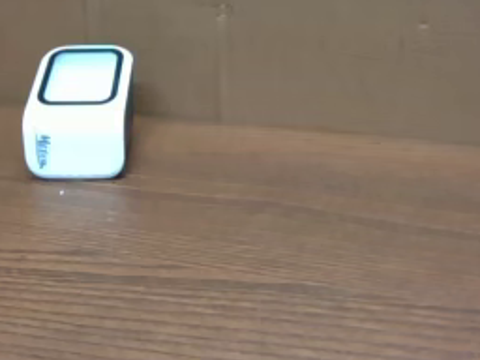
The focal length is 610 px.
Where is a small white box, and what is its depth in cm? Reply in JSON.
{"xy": [77, 117], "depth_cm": 52.7}
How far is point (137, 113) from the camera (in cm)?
68.9
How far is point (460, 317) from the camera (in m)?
0.374
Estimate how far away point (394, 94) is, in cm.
59.8
